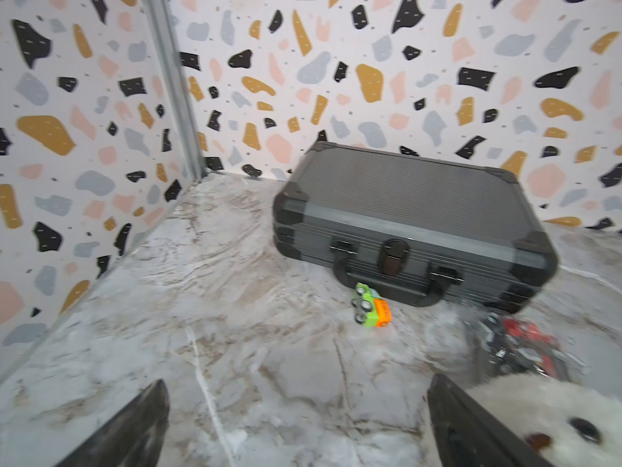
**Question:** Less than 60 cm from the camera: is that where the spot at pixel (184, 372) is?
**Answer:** yes

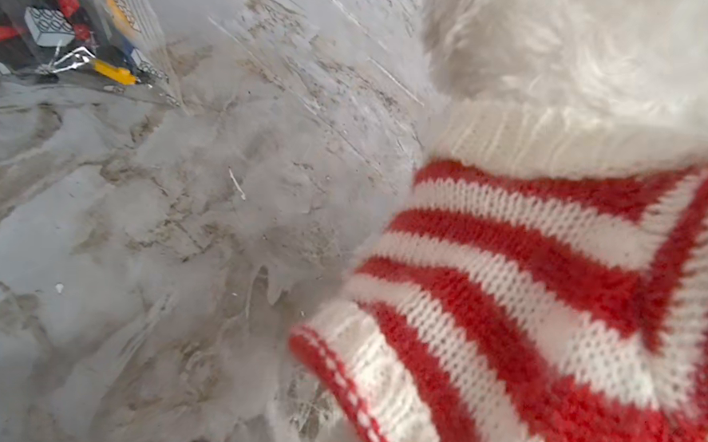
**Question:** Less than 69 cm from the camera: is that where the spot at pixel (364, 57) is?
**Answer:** yes

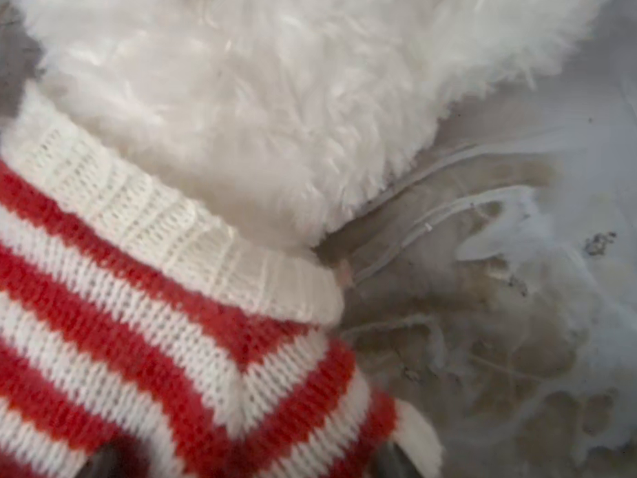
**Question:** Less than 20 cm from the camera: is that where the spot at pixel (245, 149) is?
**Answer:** yes

